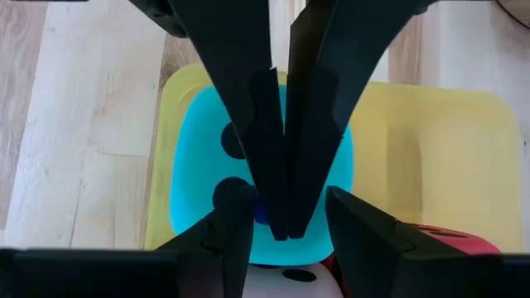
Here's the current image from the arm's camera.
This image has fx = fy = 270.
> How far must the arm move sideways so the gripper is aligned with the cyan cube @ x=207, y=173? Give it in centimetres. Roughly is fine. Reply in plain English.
For the fingers to line up with the cyan cube @ x=207, y=173, the hand should shift 4 cm left.
